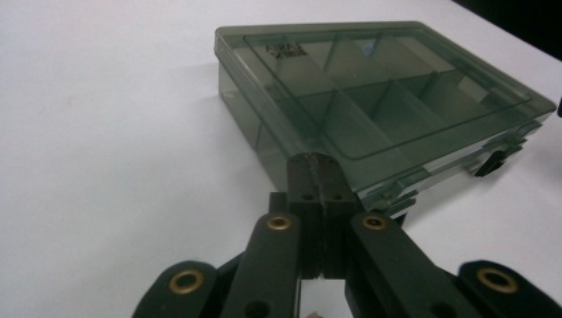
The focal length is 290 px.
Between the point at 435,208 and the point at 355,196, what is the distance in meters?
0.123

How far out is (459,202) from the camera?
7.40 inches

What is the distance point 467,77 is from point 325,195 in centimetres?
21.4

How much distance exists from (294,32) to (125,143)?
0.428 ft

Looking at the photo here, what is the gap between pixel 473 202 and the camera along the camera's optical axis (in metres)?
0.191

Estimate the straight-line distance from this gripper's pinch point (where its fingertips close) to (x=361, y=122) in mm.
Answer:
56

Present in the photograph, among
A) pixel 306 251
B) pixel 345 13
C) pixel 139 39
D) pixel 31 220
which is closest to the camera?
pixel 306 251

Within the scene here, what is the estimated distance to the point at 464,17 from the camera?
0.469m

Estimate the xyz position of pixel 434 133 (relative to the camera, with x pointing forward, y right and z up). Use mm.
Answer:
(154, 82, 14)

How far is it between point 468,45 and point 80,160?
45.8 centimetres

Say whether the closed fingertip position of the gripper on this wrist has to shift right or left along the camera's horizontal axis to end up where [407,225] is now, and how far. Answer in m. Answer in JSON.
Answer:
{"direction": "right", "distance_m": 0.063}

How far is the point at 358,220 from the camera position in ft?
0.237

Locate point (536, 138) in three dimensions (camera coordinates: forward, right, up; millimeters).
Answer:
(263, 235, 19)

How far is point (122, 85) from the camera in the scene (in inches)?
7.49

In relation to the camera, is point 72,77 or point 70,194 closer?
point 70,194

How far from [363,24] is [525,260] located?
0.197 metres

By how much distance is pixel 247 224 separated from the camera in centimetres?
14.4

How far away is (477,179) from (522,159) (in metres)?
0.067

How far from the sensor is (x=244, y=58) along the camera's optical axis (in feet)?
0.539

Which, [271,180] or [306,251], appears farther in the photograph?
[271,180]

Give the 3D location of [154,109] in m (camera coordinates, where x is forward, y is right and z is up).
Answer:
(0.182, -0.081, 0.032)

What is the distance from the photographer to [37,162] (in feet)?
0.468

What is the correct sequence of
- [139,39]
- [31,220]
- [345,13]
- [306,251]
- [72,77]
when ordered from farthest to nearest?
[345,13], [139,39], [72,77], [31,220], [306,251]

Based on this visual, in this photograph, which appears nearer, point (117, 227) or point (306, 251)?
point (306, 251)

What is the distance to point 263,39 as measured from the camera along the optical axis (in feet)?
0.615

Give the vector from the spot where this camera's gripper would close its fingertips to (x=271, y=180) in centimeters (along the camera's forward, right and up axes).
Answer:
(5.2, -1.5, -0.5)

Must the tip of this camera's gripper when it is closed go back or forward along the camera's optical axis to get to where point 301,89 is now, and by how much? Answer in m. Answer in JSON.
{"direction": "forward", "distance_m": 0.046}
